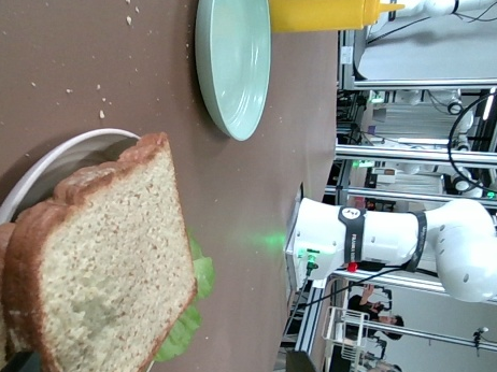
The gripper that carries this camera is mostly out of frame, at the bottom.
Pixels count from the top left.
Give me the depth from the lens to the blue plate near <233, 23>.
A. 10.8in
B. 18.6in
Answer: B.
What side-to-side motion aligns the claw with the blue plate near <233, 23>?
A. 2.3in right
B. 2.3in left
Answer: A.
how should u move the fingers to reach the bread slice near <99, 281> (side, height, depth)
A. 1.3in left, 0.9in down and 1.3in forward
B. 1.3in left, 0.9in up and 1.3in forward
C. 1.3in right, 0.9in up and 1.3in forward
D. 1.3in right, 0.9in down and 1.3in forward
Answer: B.
